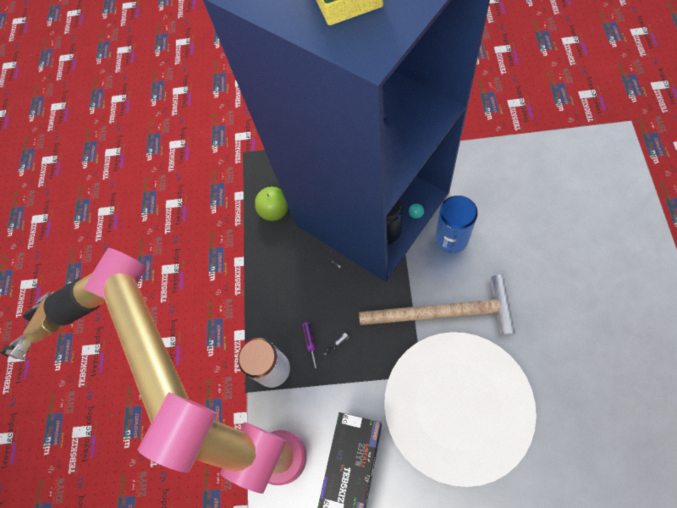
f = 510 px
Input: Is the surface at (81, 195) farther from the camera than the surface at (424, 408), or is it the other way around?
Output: The surface at (81, 195)
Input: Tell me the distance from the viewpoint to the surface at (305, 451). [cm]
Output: Roughly 87.3 cm
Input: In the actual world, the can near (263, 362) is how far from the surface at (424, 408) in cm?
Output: Roughly 29.3 cm
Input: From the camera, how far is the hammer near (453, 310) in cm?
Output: Roughly 93.0 cm
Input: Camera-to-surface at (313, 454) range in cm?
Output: Roughly 88.8 cm
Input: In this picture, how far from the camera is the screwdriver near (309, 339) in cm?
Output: Roughly 94.7 cm
